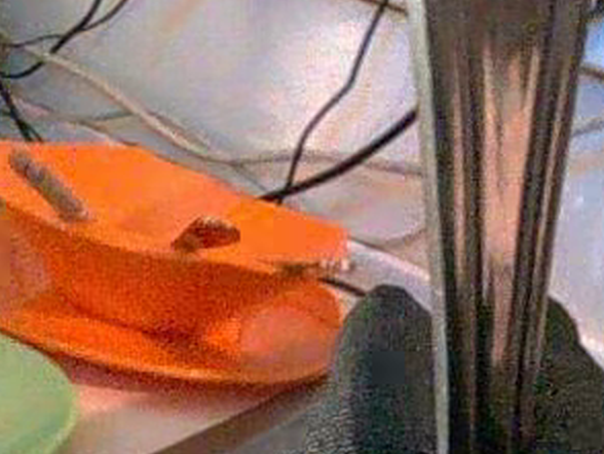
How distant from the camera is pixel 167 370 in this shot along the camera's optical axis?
341 mm

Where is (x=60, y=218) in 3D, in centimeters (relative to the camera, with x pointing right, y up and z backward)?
(-9.9, 0.3, -35.7)

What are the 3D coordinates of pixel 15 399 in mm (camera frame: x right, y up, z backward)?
(-93, -57, -280)

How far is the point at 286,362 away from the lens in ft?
1.33

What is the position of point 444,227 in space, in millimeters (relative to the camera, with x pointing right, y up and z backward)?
(10, 0, -60)

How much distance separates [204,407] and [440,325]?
304 millimetres

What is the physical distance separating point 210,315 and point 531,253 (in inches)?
13.88

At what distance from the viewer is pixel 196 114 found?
0.65 meters

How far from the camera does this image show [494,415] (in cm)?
6.4

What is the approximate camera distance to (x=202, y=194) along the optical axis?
0.51 metres

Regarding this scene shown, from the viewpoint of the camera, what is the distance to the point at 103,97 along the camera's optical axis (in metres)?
0.68

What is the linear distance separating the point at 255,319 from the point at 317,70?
23.4 centimetres

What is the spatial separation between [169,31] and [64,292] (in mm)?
320

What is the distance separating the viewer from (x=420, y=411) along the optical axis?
0.07 m

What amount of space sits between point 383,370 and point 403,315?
0.01m

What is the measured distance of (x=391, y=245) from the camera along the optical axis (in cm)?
57.3

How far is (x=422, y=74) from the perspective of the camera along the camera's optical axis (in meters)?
0.06
